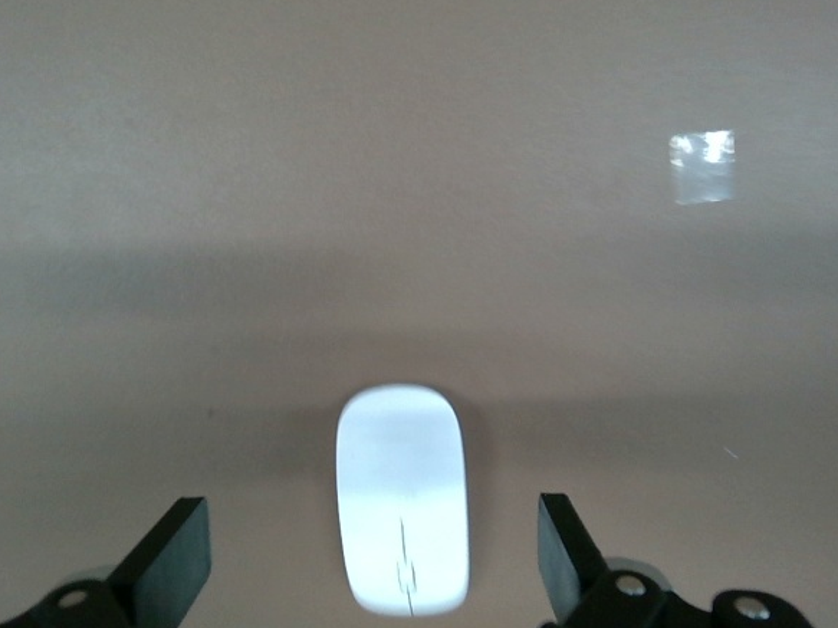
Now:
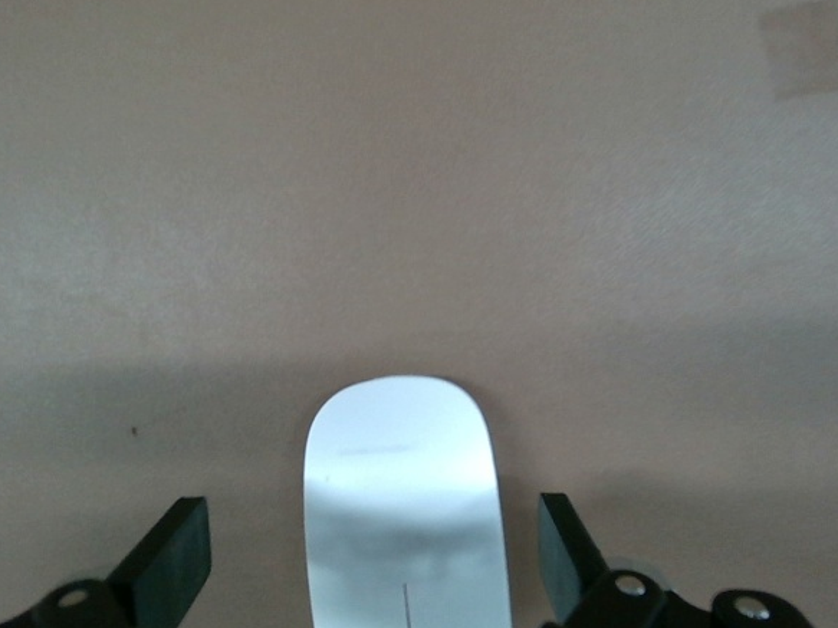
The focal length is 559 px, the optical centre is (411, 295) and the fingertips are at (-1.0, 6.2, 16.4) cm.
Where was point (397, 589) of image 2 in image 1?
[397, 525]
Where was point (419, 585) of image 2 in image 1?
[410, 520]
